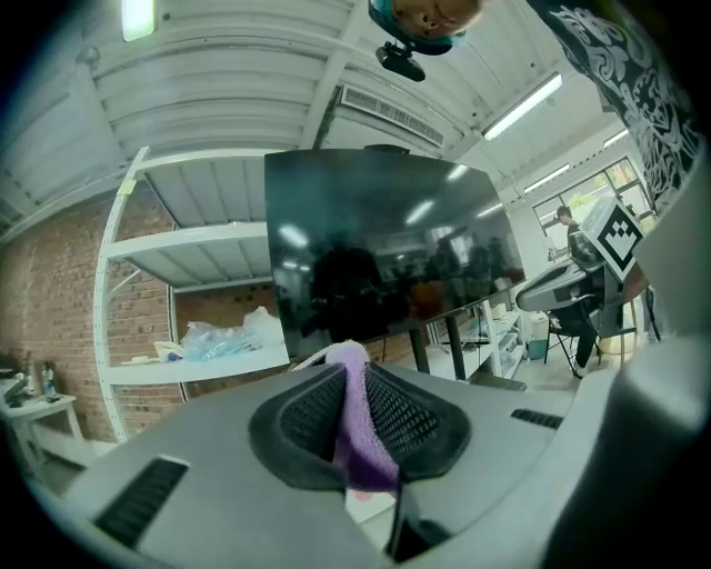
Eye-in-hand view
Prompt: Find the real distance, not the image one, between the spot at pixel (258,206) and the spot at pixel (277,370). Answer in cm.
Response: 107.9

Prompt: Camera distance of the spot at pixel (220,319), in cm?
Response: 91.1

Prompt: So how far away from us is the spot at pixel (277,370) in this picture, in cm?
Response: 96.6

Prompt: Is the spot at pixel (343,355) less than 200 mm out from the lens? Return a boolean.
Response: True

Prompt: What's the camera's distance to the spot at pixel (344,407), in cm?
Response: 9.5

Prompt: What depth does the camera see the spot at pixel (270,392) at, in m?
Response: 0.062

